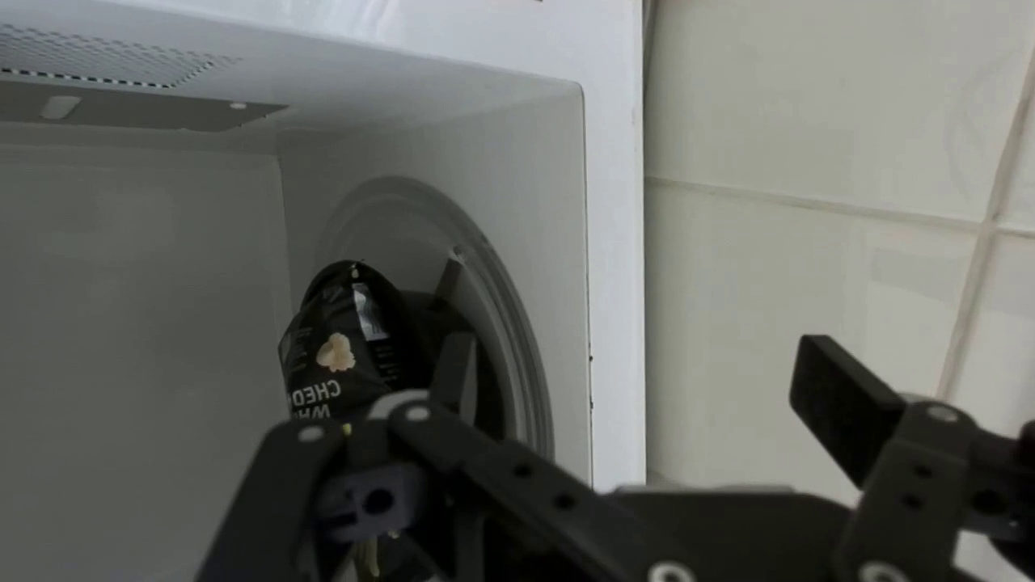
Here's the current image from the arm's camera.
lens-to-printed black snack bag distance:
30.4 cm
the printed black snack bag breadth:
7.2 cm
